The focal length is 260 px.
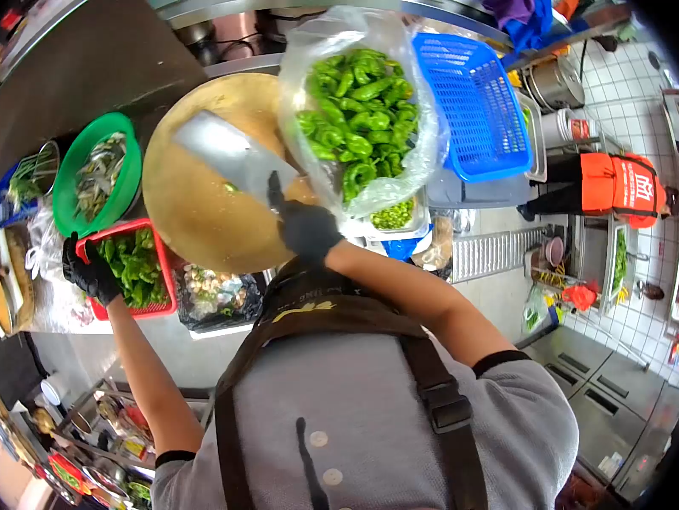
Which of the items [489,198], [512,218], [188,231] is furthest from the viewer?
[512,218]

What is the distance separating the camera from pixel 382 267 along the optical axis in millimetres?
377

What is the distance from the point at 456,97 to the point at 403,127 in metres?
0.333

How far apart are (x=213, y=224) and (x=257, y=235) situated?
95mm

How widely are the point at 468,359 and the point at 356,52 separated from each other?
0.661m

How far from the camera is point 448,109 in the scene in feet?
1.952

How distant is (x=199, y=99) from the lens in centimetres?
43.0

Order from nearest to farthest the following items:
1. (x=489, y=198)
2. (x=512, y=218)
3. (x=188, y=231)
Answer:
(x=188, y=231)
(x=489, y=198)
(x=512, y=218)

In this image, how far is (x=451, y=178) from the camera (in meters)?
0.654

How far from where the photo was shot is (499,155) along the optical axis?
2.121 ft

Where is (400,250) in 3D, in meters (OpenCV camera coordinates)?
(0.271, -0.019, 1.145)

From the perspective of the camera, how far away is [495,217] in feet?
5.714

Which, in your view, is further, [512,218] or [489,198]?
[512,218]

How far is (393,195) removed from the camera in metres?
0.444

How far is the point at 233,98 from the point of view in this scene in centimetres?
44.9

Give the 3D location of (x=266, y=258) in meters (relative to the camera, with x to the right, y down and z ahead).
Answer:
(-0.151, 0.006, 0.529)

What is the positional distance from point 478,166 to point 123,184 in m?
0.880

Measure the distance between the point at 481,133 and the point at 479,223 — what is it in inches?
48.26

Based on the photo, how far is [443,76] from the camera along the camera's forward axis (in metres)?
0.577

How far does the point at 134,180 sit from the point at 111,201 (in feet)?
0.307

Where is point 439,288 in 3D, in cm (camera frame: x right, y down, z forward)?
(14.0, 4.6, 34.7)

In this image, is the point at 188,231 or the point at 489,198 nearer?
the point at 188,231
